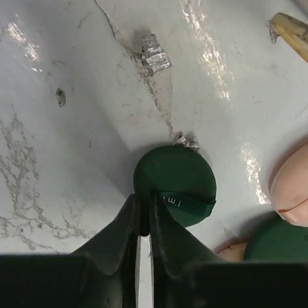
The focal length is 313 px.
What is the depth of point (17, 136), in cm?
12.4
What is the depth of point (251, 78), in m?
0.126
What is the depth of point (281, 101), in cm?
13.5
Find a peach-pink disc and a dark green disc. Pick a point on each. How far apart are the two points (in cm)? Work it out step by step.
Peach-pink disc: at (233, 249), depth ≈ 18.3 cm
Dark green disc: at (180, 180), depth ≈ 13.9 cm
Gap in the image plane ≈ 5.6 cm
Depth gap = 18.3 − 13.9 = 4.4 cm
Total distance = √(gap in the image plane² + depth gap²) = √(5.6² + 4.4²) = 7.1 cm
